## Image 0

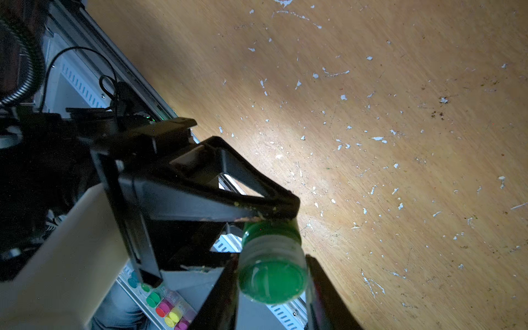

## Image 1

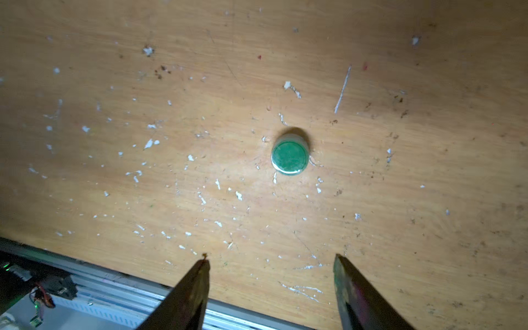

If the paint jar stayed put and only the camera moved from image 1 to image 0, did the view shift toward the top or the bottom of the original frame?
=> the top
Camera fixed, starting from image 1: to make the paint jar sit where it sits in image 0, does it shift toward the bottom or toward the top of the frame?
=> toward the bottom
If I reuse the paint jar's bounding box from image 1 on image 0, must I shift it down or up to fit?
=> down
